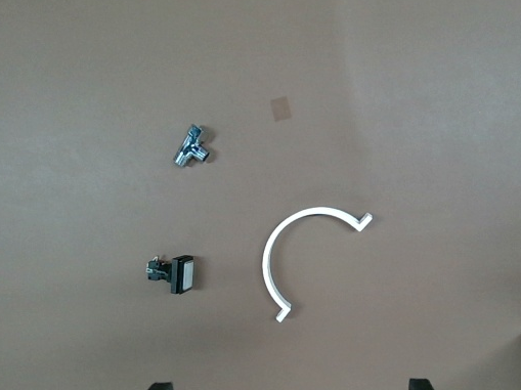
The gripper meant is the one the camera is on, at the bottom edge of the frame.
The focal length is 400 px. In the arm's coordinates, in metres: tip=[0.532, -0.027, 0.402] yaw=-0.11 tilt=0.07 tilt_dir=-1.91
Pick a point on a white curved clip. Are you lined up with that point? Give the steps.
White curved clip: pixel (359, 224)
Spot straight below the gripper: (315, 239)
Error right in the picture ≈ 0.061 m
Error up in the picture ≈ 0.023 m
Picture right, in the arm's axes = (cos(yaw), sin(yaw)) = (cos(-0.11), sin(-0.11)) = (0.994, -0.110)
Picture up, in the arm's axes = (-sin(yaw), cos(yaw)) = (0.110, 0.994)
Move = error right × picture right + error up × picture up = 0.061 × (0.994, -0.110) + 0.023 × (0.110, 0.994) = (0.063, 0.016) m
New position = tip + move = (0.532, -0.027) + (0.063, 0.016) = (0.595, -0.011) m
Distance to move = √(0.063² + 0.016²) = 0.065 m
Lined up (within 0.02 m)? 0.065 ≥ 0.02, so no
